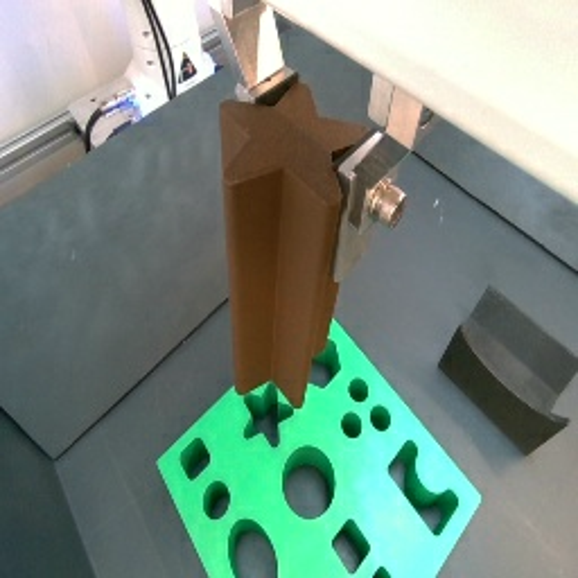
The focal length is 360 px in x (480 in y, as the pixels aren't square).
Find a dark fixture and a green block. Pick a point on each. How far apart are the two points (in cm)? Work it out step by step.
Dark fixture: pixel (511, 362), depth ≈ 45.0 cm
Green block: pixel (226, 463), depth ≈ 35.9 cm
Difference in the image plane ≈ 35.6 cm
Depth difference = 45.0 - 35.9 = 9.1 cm
Distance = √(difference in the image plane² + depth difference²) = √(35.6² + 9.1²) = 36.7 cm
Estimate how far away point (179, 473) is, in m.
0.356
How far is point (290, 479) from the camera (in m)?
0.396
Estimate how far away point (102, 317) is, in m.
0.423
